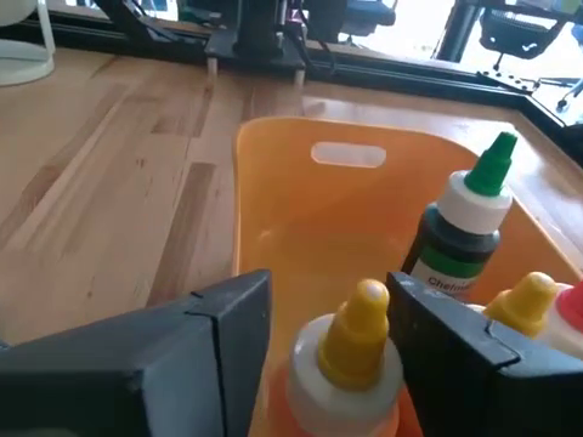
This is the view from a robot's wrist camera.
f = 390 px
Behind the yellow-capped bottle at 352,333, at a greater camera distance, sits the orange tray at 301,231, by one hundred ninety millimetres.
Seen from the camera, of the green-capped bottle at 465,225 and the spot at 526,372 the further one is the green-capped bottle at 465,225.
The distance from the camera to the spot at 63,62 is four hundred thirty-six millimetres.
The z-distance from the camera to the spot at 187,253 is two hundred forty-seven millimetres.
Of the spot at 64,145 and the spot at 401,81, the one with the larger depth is the spot at 401,81.
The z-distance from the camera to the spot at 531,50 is two thousand six hundred thirty-nine millimetres.
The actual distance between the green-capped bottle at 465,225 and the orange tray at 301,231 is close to one hundred twenty-seven millimetres.
